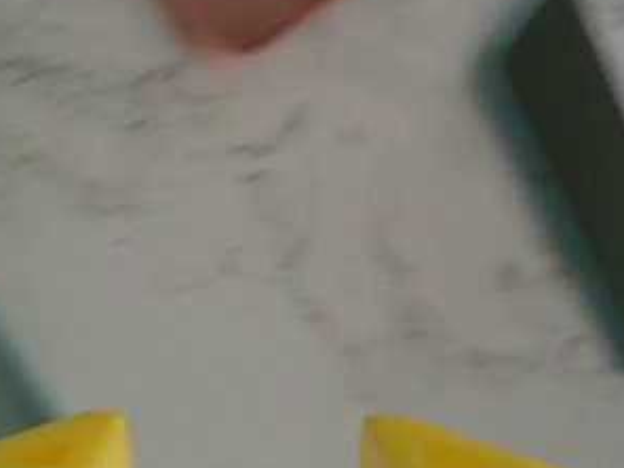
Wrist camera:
Which object, pixel (251, 270) or pixel (585, 439), has more distance to the camera?
Answer:
Looks like pixel (585, 439).
the depth at pixel (213, 68) (m)?
Answer:
It's 0.203 meters away.
At what distance from the camera does pixel (429, 258) appear (m)?
Answer:
0.255 meters, roughly.
Pixel (566, 319) or pixel (473, 414), which one's closer?
Answer:
Pixel (473, 414), by the look of it.
what is distance of pixel (163, 367) to the camera
(Unit: m)
Answer:
Approximately 0.185 meters.
I need the actual distance from pixel (566, 319) to pixel (213, 68), not the on-screen one. (Unit: m)
Answer:
Looks like 0.169 meters.
